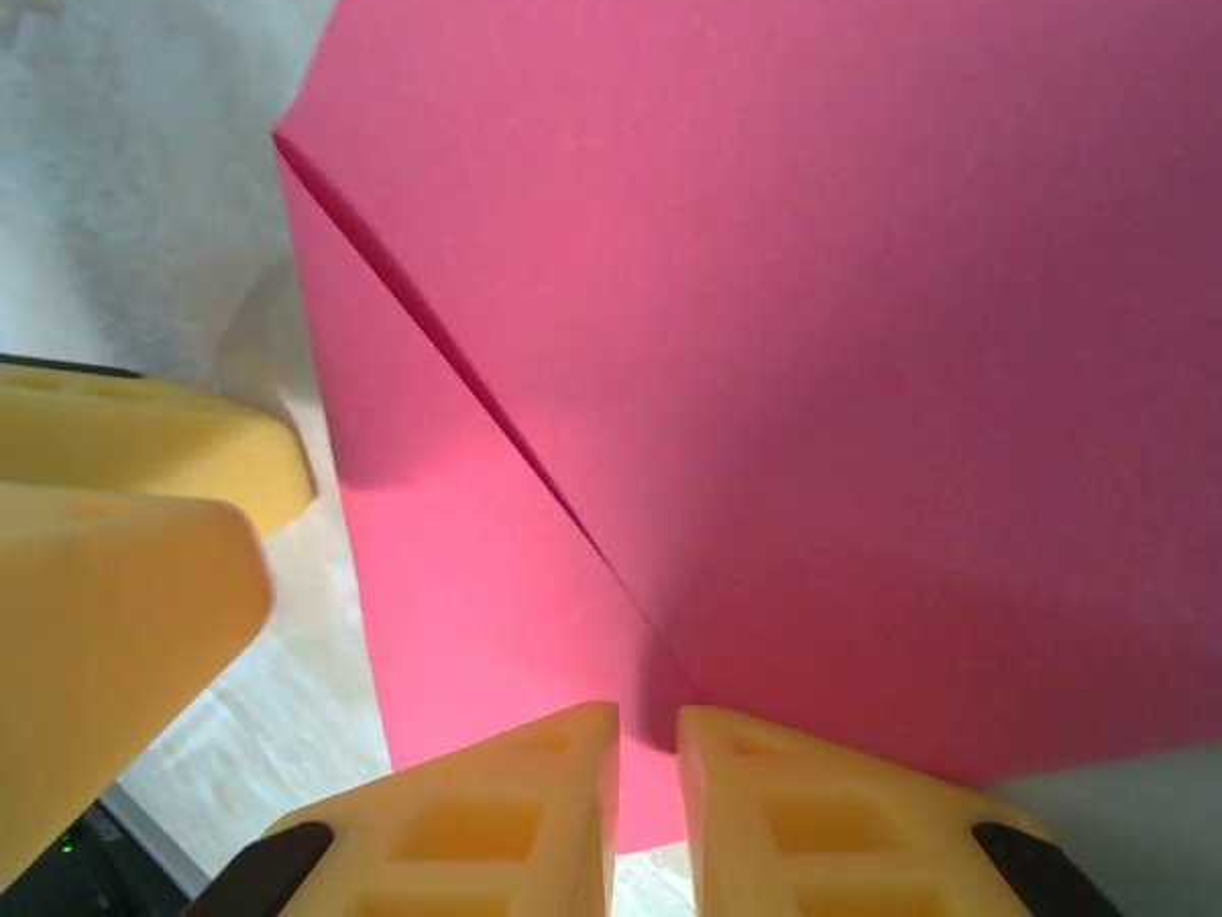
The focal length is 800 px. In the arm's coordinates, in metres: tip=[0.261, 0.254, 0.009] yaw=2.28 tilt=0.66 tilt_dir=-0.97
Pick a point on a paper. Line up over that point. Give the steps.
Paper: pixel (858, 280)
Going straight down, the gripper lands at: (668, 728)
Gap right in the image ≈ 0.018 m
Gap up in the image ≈ 0.055 m
Image right, in the arm's axes = (cos(yaw), sin(yaw)) = (cos(2.28), sin(2.28)) = (-0.651, 0.759)
Image up, in the arm's axes = (-sin(yaw), cos(yaw)) = (-0.759, -0.651)
Move = gap right × image right + gap up × image up = 0.018 × (-0.651, 0.759) + 0.055 × (-0.759, -0.651) = (-0.053, -0.022) m
Target = tip + move = (0.261, 0.254) + (-0.053, -0.022) = (0.208, 0.232) m
Distance to move = √((-0.053)² + (-0.022)²) = 0.057 m
Lined up before moving (within 0.02 m)? 0.057 ≥ 0.02, so no
